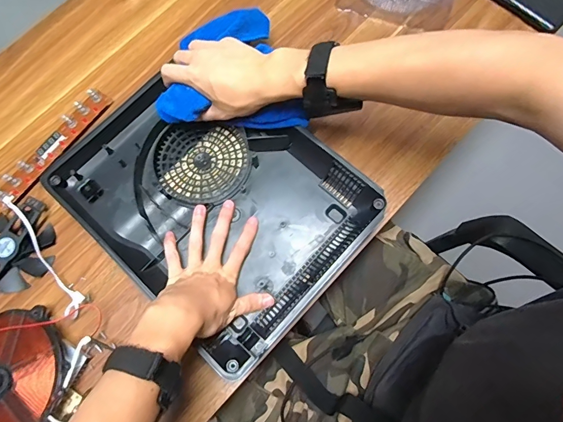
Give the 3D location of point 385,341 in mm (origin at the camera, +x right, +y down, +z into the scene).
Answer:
(159, 200, 588)

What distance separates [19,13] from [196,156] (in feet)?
6.455

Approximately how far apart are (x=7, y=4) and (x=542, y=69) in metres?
2.307

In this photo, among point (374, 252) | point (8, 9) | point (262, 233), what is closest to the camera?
point (262, 233)

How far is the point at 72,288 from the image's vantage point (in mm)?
480

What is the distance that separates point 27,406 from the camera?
1.379ft

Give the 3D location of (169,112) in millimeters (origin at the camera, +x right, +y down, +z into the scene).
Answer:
(-139, -122, 473)

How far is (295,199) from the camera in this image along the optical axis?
49.2 centimetres

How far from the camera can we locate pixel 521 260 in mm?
560

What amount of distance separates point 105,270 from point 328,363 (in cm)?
38.6

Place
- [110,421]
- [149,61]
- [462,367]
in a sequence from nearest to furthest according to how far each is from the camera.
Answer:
[110,421]
[462,367]
[149,61]

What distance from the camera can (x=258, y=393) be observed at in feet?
2.005

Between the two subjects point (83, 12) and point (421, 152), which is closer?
point (421, 152)

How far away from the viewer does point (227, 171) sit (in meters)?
0.505

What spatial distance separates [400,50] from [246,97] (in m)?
0.167

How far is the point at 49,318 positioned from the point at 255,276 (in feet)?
0.847

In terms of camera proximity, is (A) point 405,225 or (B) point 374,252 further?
(A) point 405,225

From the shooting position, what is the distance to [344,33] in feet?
1.888

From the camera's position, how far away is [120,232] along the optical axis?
0.473m

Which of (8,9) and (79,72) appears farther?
(8,9)

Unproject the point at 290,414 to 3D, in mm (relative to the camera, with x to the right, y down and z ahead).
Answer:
(14, 315, 590)

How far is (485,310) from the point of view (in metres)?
0.617

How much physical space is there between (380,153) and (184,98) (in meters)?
0.264
